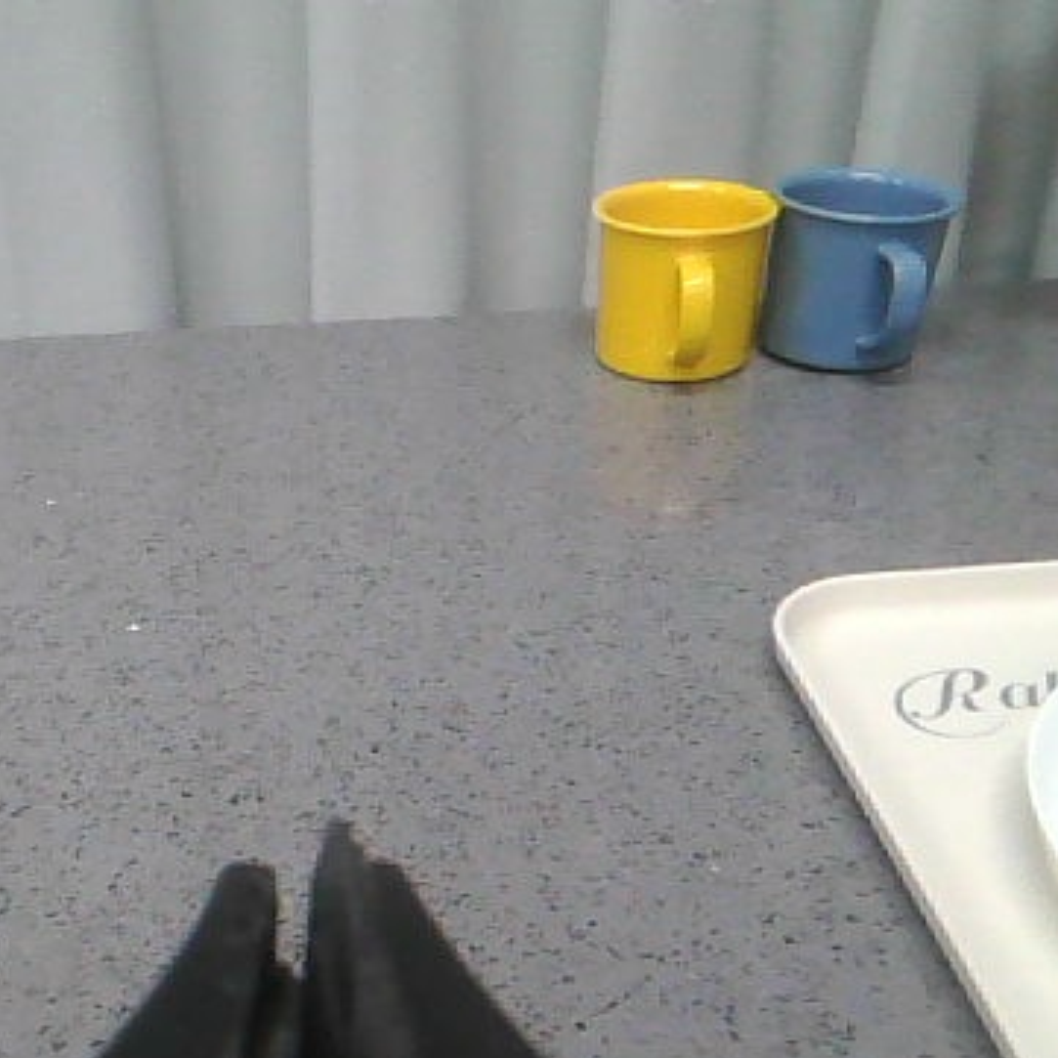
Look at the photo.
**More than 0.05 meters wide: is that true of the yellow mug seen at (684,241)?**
yes

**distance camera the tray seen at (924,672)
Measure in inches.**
around 17 inches

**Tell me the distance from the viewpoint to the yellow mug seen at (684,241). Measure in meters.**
around 0.58 meters

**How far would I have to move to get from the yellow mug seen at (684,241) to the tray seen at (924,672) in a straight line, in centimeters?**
around 24 centimeters

